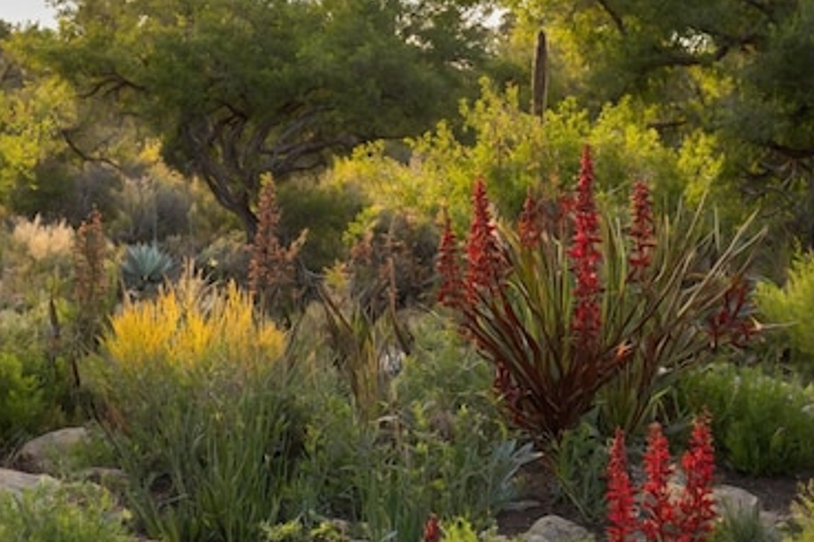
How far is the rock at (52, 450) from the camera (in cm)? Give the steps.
Edge pixels: (16, 466), (89, 436)
Actual span ~ 42.7 cm
Span in pixels = sqrt((89 - 16)**2 + (466 - 436)**2) = 79 px
Focal length ~ 1680 px
Distance from the camera = focal length * actual span / span in pixels = 1680 * 42.7 / 79 = 908.1 cm
